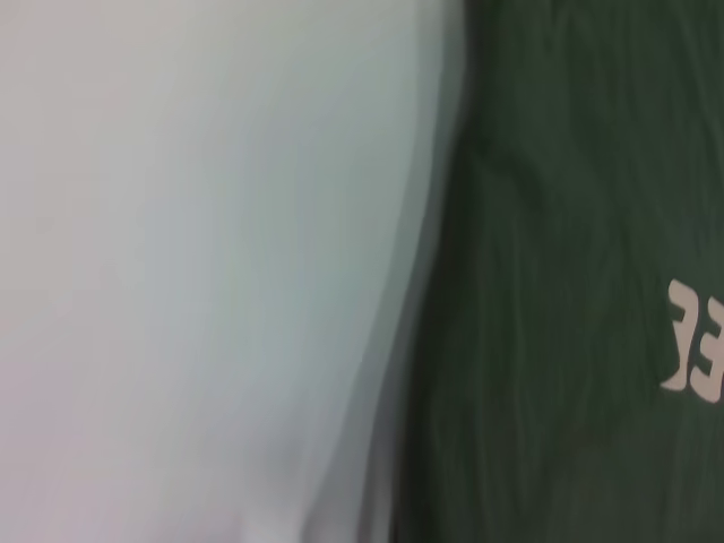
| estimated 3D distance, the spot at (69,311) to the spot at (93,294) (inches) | 0.3 |
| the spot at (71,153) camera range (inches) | 6.7 |
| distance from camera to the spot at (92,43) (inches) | 7.0 |
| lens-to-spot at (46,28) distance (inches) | 6.7 |
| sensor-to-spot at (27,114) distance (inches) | 6.5 |
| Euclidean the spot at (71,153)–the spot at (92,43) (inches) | 1.2 |
